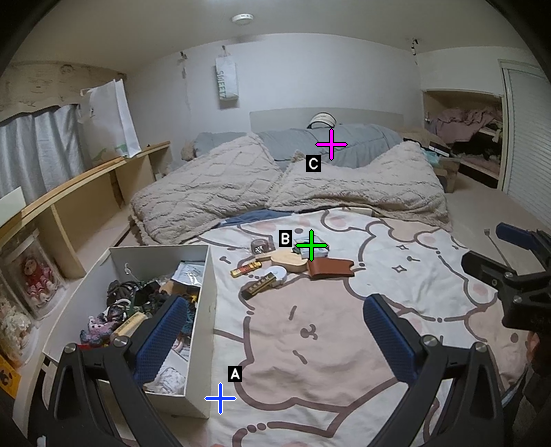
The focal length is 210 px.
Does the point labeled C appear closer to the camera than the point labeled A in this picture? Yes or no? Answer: no
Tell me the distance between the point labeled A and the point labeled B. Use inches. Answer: I'd say 15.7 in.
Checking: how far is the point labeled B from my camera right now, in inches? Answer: It's roughly 20.7 in from the lens.
